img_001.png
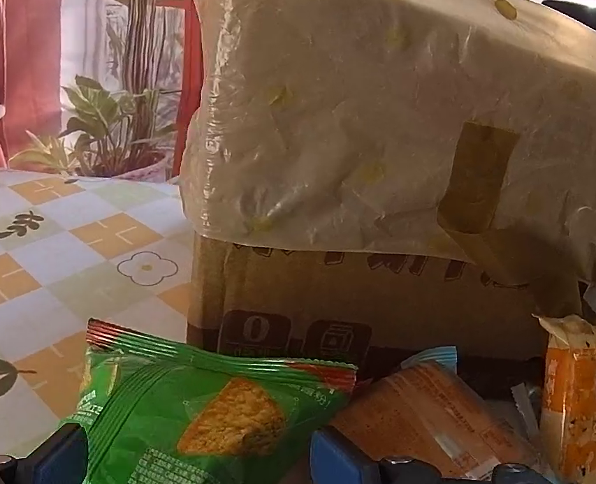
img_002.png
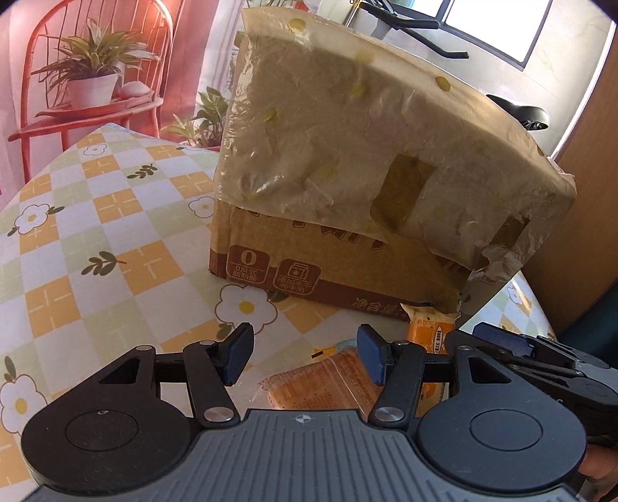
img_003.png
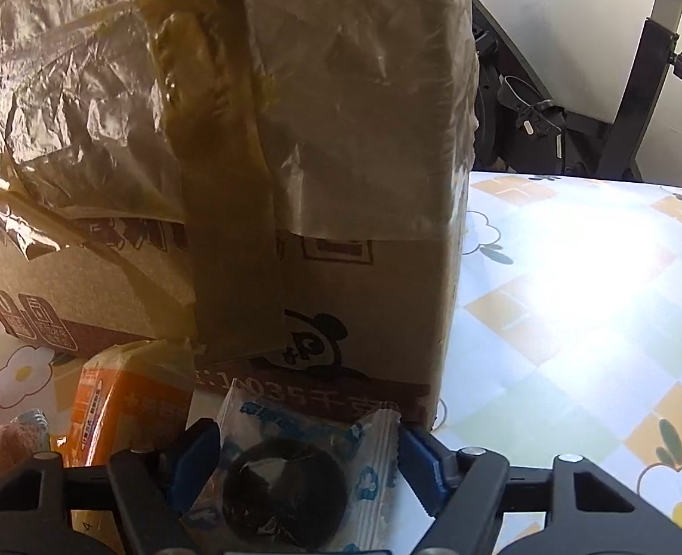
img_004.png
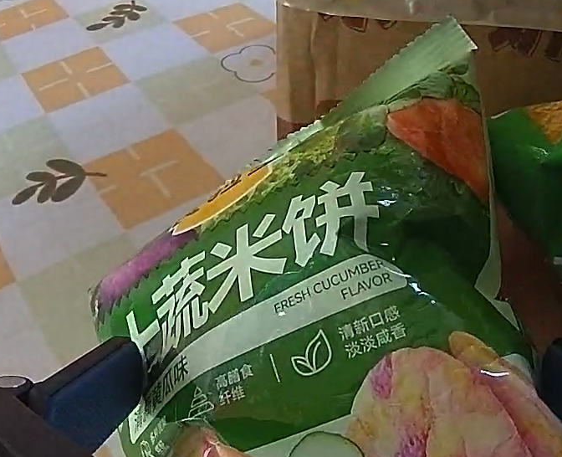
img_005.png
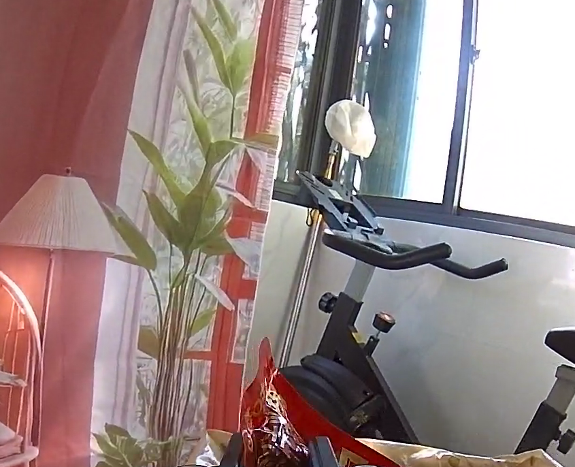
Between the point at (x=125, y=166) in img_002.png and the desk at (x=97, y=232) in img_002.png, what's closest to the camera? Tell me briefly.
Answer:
The desk at (x=97, y=232) in img_002.png is closer.
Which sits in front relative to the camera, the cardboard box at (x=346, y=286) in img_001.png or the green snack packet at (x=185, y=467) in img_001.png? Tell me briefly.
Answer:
The green snack packet, I think.
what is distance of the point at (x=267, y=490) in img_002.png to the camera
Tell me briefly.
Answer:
It's roughly 4 cm from the lens.
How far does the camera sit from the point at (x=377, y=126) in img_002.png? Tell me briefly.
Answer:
Roughly 15 cm.
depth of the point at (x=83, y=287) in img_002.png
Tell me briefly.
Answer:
Depth: 21 cm.
